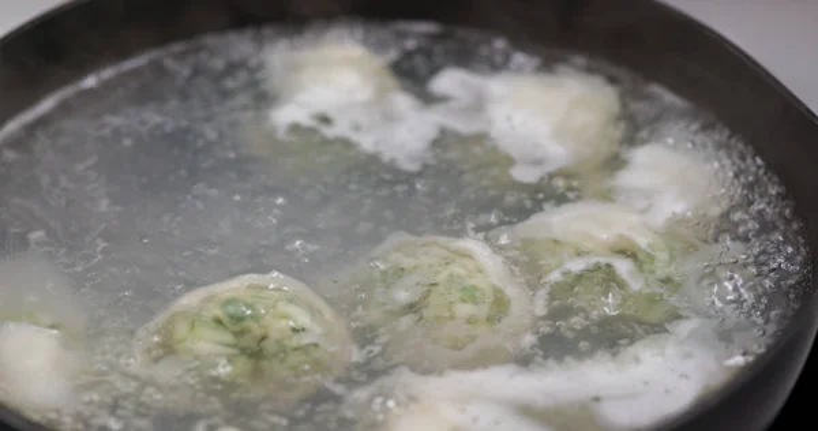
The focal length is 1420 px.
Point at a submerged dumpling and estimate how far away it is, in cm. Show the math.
Pixel: (251, 336)
Opposite edges: (145, 328), (349, 341)
Apparent size = √((349 - 145)² + (341 - 328)²) = 204 px
True size ≈ 5.5 cm
Depth = focal length × true size / apparent size = 1420 × 5.5 / 204 = 38.3 cm
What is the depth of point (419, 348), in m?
0.382
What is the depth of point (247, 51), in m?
0.502
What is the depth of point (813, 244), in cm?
40.4
